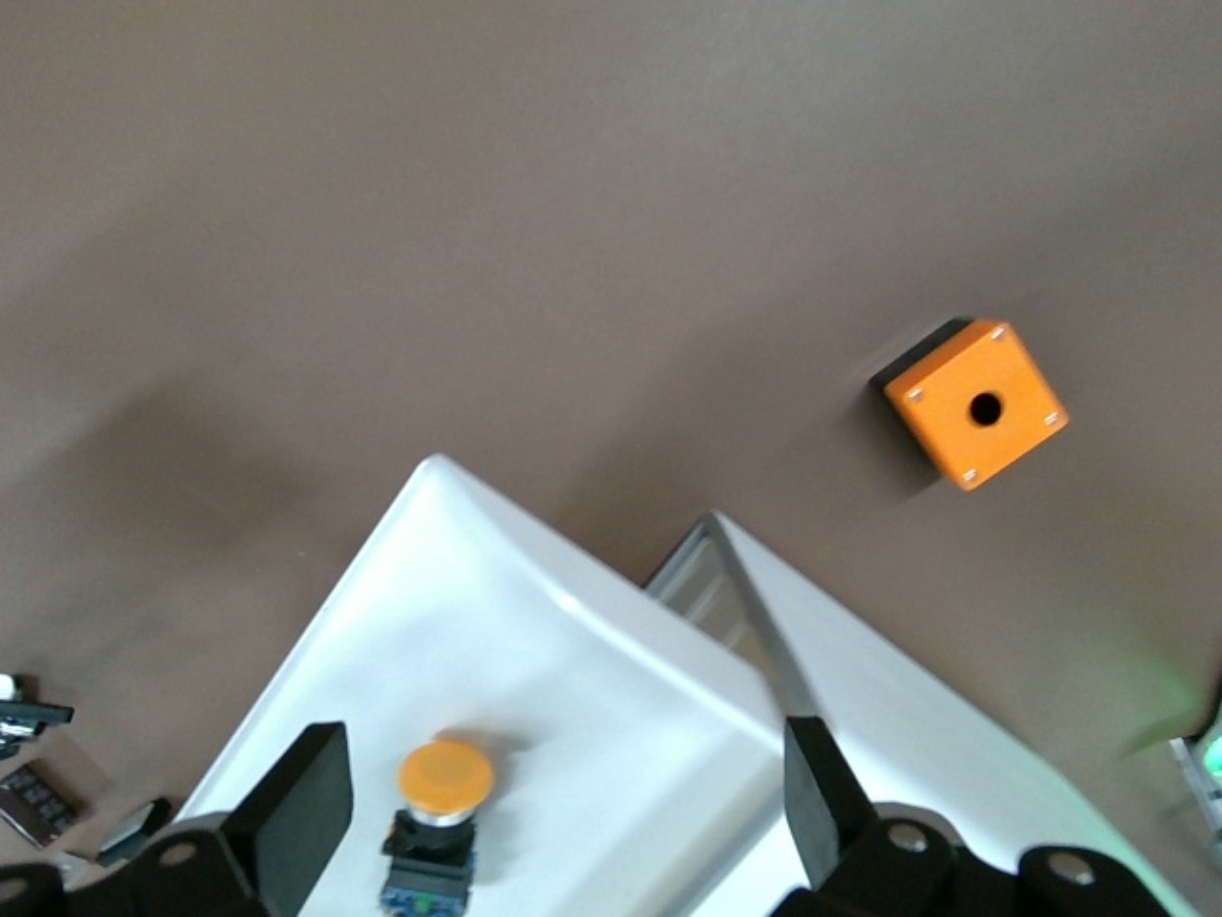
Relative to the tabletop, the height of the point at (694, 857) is 22.6 centimetres.
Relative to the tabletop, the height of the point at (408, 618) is 21.9 centimetres.
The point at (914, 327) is 0.0 centimetres above the tabletop.
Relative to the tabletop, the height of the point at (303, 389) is 0.0 centimetres.
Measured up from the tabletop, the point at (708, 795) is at 22.1 centimetres.
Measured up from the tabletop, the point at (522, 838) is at 21.8 centimetres.
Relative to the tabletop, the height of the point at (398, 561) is 21.9 centimetres.
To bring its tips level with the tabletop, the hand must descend 35.5 centimetres.
